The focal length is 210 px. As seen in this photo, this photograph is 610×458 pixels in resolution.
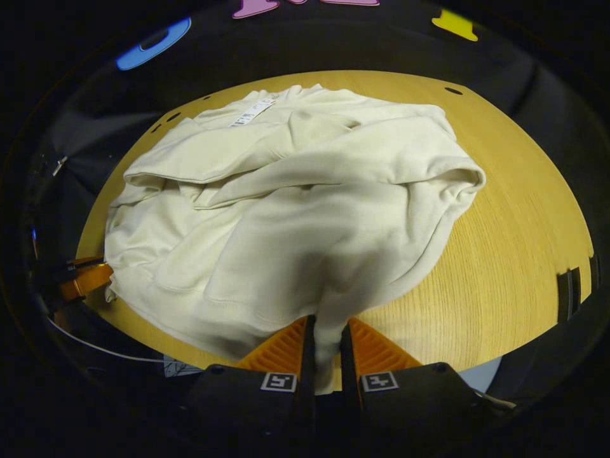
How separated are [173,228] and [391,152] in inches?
9.90

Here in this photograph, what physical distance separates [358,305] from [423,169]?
0.149m

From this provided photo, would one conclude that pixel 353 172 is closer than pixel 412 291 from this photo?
No

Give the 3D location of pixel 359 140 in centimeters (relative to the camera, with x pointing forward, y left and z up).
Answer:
(17.6, -5.1, 9.8)

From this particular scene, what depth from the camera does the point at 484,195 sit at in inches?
6.51

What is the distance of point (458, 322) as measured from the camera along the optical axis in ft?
0.380

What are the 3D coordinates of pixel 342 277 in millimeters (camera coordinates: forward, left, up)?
(143, -27, -40)

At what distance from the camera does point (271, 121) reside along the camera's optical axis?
11.34 inches

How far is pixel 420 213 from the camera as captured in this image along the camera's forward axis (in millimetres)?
155

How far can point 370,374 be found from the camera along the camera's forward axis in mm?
59

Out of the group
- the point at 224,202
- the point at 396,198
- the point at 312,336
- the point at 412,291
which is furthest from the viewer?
the point at 224,202

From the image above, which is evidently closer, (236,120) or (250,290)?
(250,290)

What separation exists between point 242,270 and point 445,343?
0.182 meters

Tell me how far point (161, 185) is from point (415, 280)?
32.7 centimetres

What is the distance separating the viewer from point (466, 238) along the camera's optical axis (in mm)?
148

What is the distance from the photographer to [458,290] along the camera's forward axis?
12.9 cm

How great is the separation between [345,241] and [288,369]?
0.356 ft

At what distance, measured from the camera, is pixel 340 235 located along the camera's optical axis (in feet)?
0.507

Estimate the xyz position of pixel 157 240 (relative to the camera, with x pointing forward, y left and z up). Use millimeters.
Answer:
(199, 178, -14)

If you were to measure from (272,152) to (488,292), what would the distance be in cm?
25.8

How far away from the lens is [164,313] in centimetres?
15.0

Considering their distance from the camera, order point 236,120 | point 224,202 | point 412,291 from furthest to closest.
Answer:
point 236,120 → point 224,202 → point 412,291

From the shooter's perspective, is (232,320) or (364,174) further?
(364,174)
